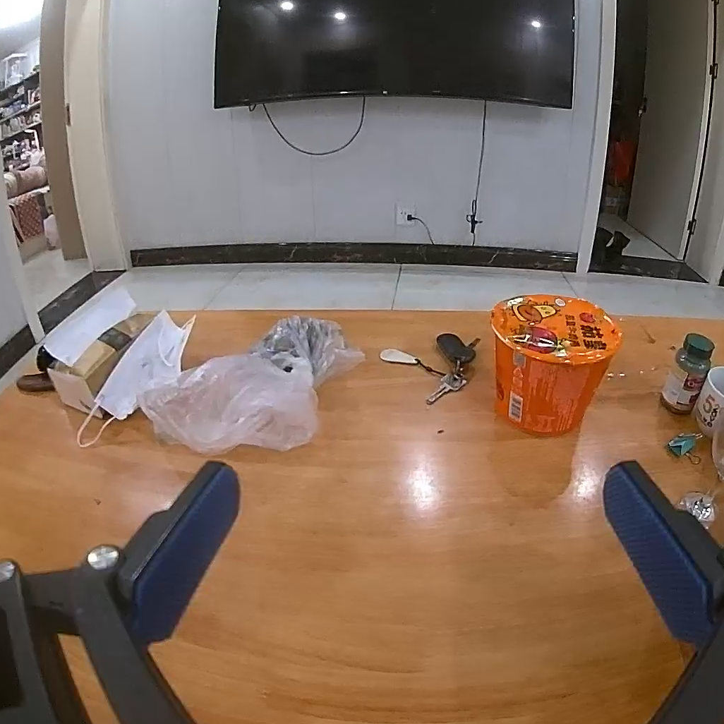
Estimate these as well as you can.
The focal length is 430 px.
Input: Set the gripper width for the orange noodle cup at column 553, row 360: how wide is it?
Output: Probably around 12 centimeters.
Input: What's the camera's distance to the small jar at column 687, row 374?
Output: 44 centimeters or so.
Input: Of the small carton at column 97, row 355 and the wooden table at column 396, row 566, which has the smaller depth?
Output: The wooden table is closer to the camera.
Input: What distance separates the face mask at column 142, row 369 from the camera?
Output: It's about 47 centimeters away.
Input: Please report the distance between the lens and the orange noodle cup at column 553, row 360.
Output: The camera is 38 centimeters from the orange noodle cup at column 553, row 360.
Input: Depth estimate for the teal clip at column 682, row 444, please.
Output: I'd estimate 40 centimeters.
